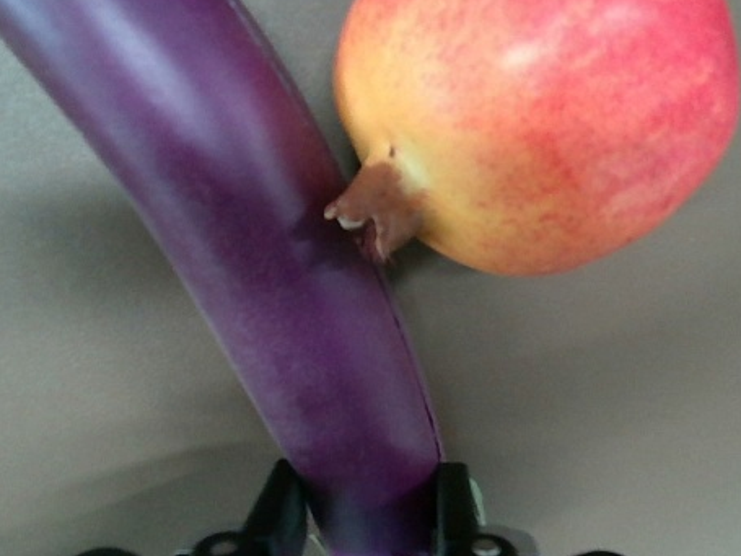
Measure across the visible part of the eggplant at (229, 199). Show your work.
Physical size ≈ 3.9 cm
Endpoints: (159, 244), (322, 140)
Apparent size = √((322 − 159)² + (244 − 140)²) = 193 px
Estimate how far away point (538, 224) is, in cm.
11.6
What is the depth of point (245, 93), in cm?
11.8
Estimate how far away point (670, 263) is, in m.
0.188
